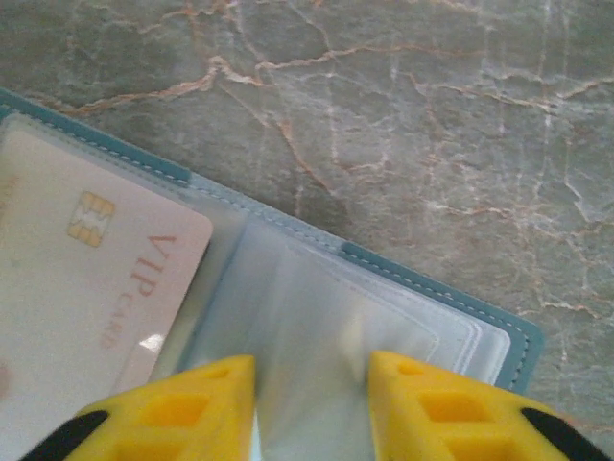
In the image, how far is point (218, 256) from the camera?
9.3 cm

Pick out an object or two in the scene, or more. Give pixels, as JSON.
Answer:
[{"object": "empty clear sleeve", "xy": [307, 299]}]

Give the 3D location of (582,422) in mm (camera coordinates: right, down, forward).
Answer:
(74, 53, 101)

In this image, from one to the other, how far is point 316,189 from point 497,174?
0.05m

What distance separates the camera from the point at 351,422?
0.305 ft

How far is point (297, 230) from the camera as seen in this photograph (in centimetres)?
9.8

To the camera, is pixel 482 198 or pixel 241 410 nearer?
pixel 241 410

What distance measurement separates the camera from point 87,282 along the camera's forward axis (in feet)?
0.29

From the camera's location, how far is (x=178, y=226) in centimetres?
8.6

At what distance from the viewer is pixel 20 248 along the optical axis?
0.290 ft

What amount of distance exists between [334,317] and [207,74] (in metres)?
0.07

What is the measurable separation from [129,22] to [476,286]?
0.11 meters

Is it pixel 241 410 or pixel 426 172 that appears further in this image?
pixel 426 172

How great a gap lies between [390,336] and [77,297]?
76mm

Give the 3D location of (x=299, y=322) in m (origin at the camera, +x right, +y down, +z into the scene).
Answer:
(-0.003, 0.023, 0.093)

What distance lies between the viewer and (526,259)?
0.325 feet

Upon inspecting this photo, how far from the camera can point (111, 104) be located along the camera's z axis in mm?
97
